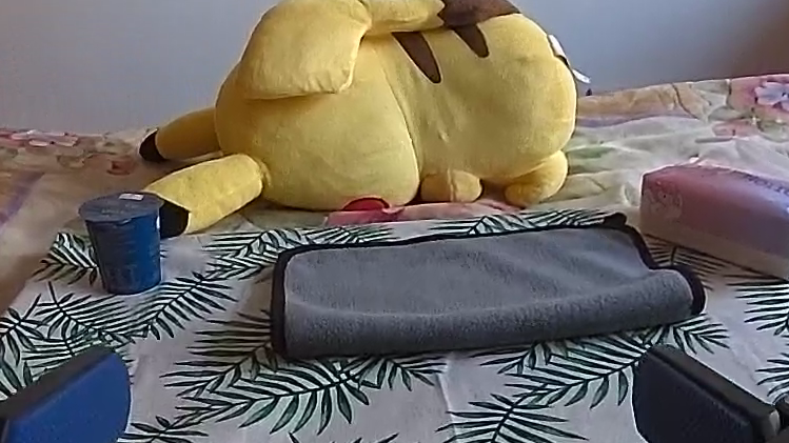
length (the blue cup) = 0.08 m
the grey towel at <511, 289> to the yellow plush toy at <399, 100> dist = 0.31 m
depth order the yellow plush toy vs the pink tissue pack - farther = The yellow plush toy
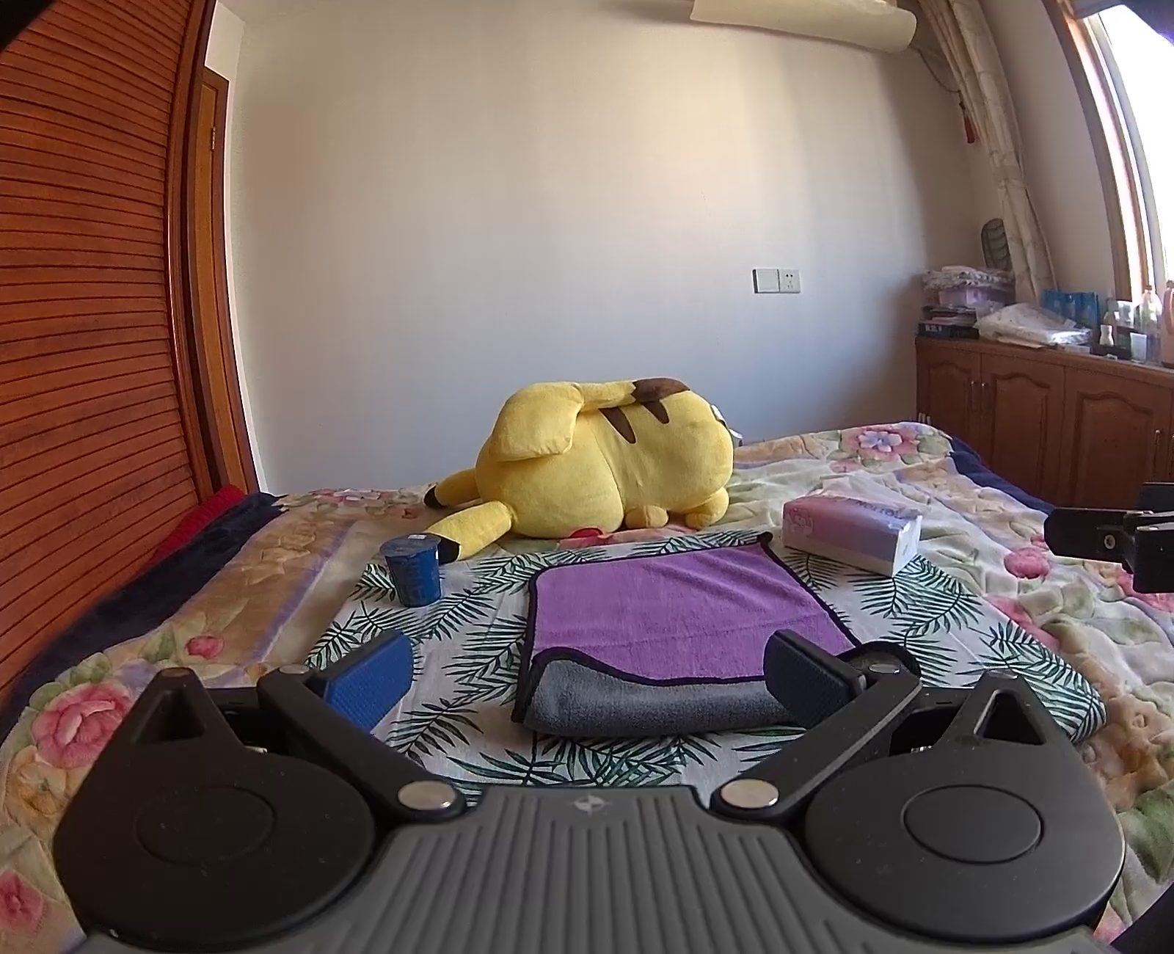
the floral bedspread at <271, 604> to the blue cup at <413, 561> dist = 0.21 m
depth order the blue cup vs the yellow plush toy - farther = The yellow plush toy
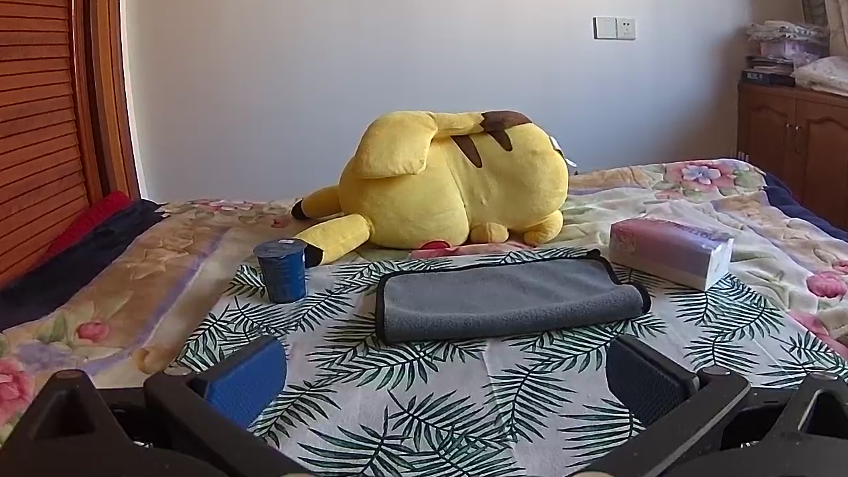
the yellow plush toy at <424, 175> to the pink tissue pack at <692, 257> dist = 0.42 m
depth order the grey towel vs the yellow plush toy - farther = The yellow plush toy
